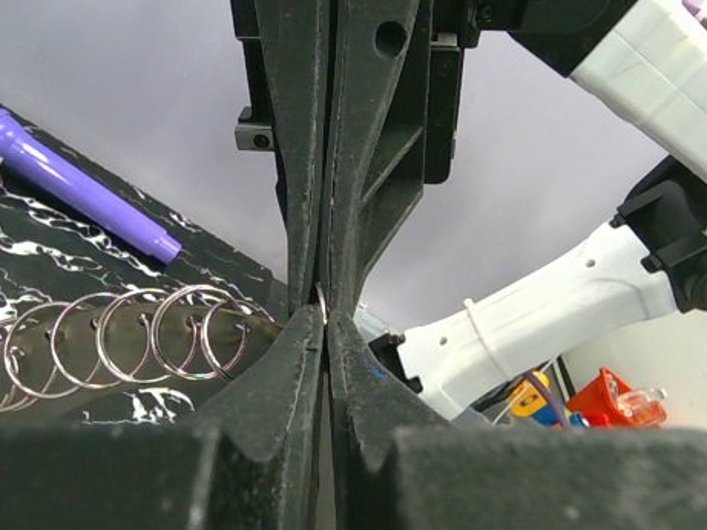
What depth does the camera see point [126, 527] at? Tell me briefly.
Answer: The distance from the camera to point [126, 527] is 30 millimeters.
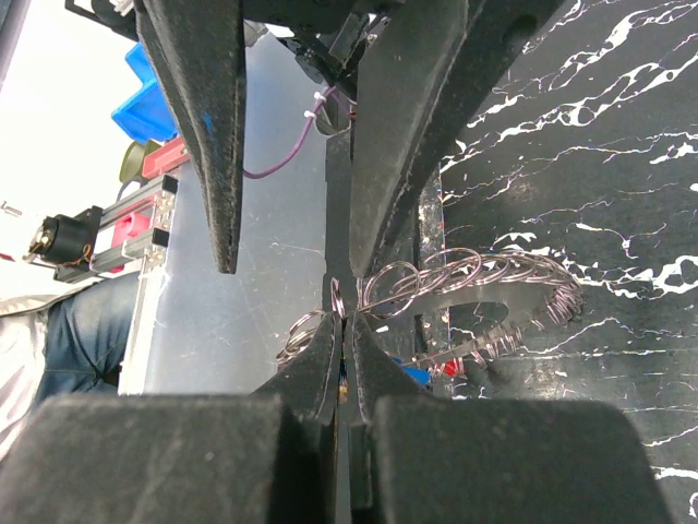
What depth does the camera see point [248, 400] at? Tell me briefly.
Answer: The distance from the camera to point [248, 400] is 33 millimeters.
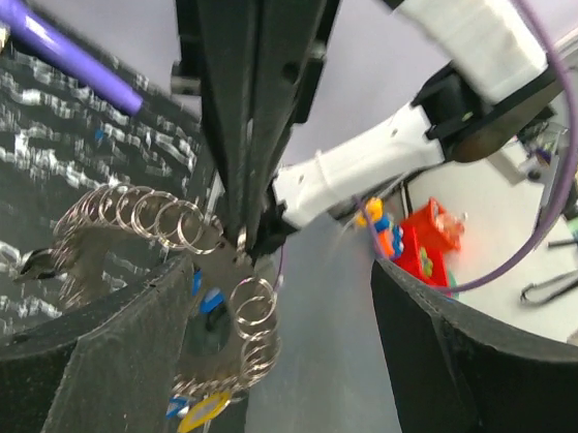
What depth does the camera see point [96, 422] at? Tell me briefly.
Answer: The distance from the camera to point [96, 422] is 72 millimeters.
